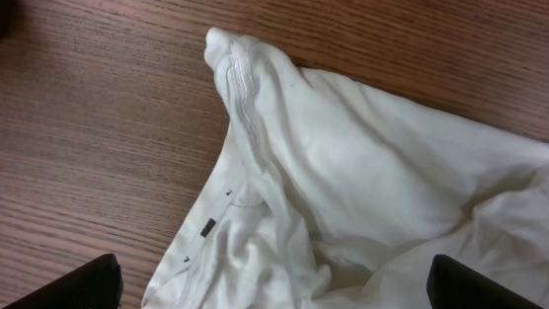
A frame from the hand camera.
[INFO] pixel 460,243 camera range (centimetres): 18.3
[INFO] farther from viewpoint pixel 179,254 vs pixel 335,37: pixel 179,254
[INFO] pixel 107,28 distance from pixel 2,303 (centimetres): 20.7
[INFO] more distant of pixel 0,103 / pixel 2,303: pixel 2,303
[INFO] distance camera to pixel 4,28 (centimetres): 17.2
[INFO] pixel 107,28 distance from lens (centimetres): 17.2
